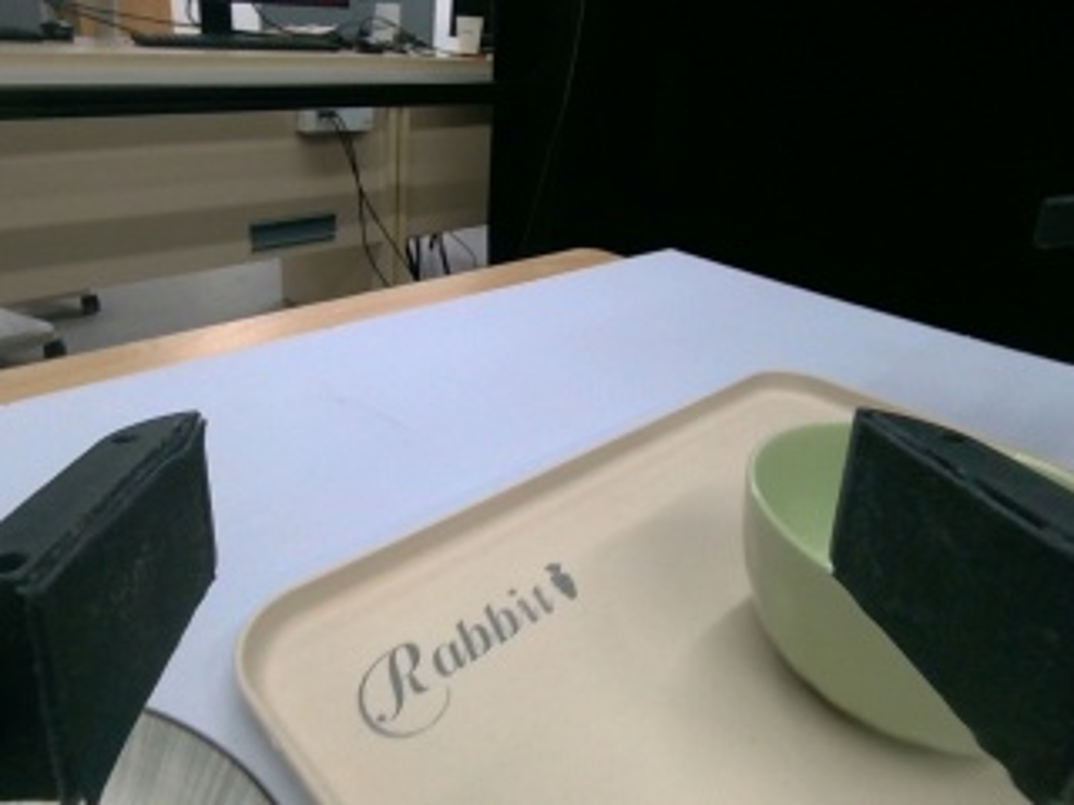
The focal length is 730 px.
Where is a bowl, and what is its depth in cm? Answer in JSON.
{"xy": [830, 642], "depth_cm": 20.9}
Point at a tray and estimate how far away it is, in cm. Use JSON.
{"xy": [528, 662], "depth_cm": 24.6}
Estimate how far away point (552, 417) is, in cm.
40.6
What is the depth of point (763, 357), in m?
0.497
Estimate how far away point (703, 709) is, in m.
0.232
